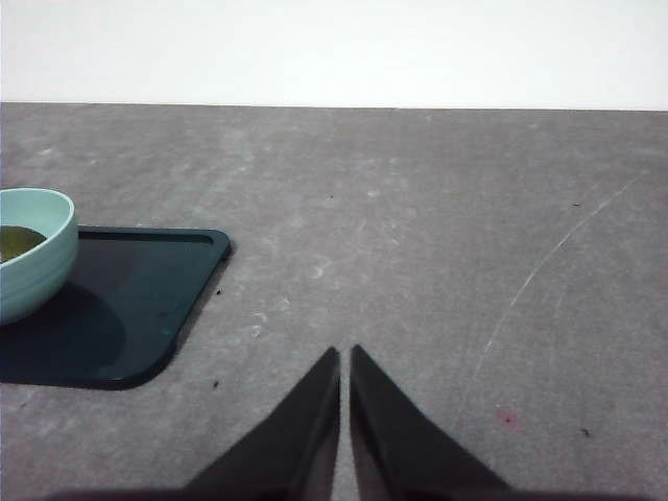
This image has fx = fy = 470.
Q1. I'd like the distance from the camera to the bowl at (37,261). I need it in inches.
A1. 11.1

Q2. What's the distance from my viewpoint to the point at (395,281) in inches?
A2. 13.5

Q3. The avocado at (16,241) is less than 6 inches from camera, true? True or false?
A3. False.

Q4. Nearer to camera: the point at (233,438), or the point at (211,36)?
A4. point at (233,438)

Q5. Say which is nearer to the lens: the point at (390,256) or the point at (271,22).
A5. point at (390,256)

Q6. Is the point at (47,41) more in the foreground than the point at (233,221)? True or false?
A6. False.

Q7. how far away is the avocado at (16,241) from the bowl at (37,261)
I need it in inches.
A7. 1.3

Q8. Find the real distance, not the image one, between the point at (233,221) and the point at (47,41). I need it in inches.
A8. 20.7

